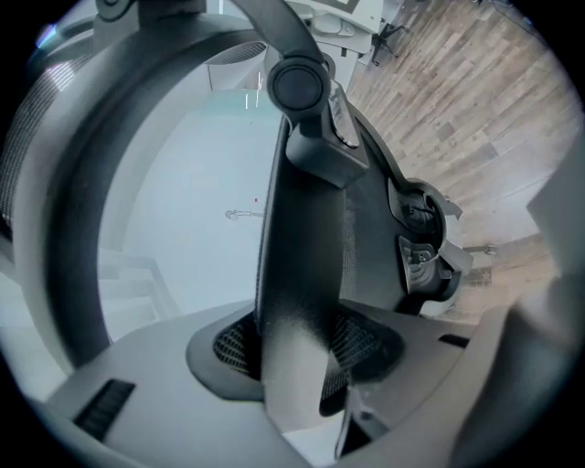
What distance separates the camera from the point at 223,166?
1.252 metres

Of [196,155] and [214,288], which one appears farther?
[196,155]

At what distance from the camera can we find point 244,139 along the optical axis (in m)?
1.410

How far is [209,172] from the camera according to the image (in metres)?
1.210

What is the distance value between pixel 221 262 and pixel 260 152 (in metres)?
1.208

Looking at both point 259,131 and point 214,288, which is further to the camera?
point 259,131

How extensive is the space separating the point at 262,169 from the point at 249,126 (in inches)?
31.84

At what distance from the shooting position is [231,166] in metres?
1.267

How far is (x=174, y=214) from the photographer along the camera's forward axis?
103.9 cm

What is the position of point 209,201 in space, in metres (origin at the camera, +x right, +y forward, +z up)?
(-0.778, 1.128, 0.283)

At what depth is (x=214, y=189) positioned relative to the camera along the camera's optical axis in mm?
1166

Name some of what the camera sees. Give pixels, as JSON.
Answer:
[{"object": "dark strut", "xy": [302, 256]}]

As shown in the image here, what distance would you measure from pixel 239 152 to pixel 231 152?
0.083 m

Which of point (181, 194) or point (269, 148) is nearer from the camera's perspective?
point (181, 194)

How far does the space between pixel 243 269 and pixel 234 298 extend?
0.245 meters

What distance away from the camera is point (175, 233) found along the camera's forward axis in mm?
1002

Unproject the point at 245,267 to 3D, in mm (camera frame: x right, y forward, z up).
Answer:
(-395, 1046, -278)

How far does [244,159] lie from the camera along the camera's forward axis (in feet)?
4.327
